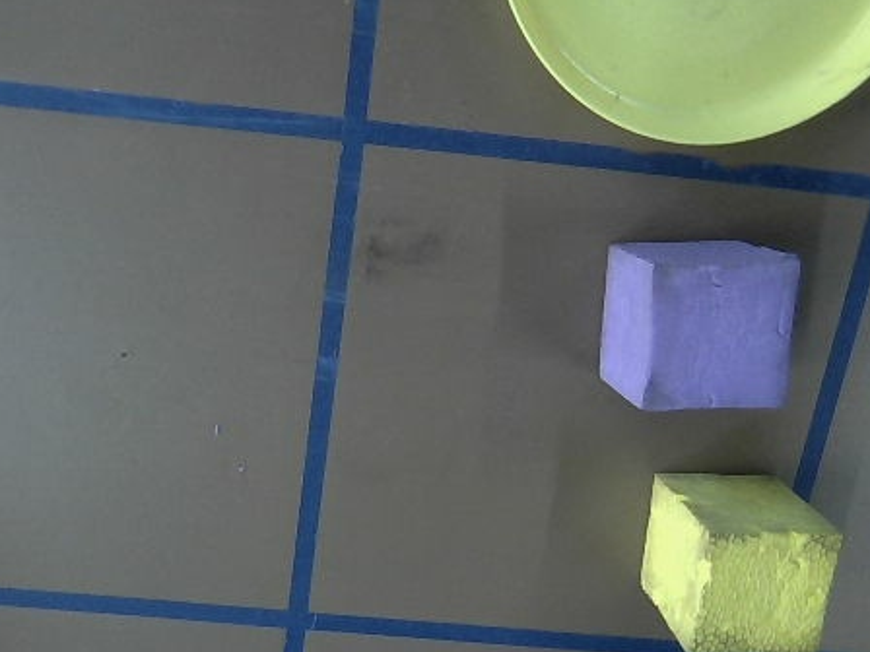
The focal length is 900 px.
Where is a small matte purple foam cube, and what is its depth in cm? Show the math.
Location: (698, 311)
Opposite edges: (602, 326), (791, 326)
Apparent size = 791 − 602 = 189 px
Real size ≈ 7.6 cm
Distance from the camera = focal length × real size ÷ apparent size = 900 × 7.6 ÷ 189 = 36.2 cm
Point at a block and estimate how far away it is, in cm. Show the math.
Location: (740, 557)
Opposite edges: (644, 562), (834, 569)
Apparent size = √((834 − 644)² + (569 − 562)²) = 190 px
Real size ≈ 8.3 cm
Distance from the camera = focal length × real size ÷ apparent size = 900 × 8.3 ÷ 190 = 39.3 cm
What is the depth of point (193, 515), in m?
0.433
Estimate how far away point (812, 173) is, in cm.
39.5
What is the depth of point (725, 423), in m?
0.428
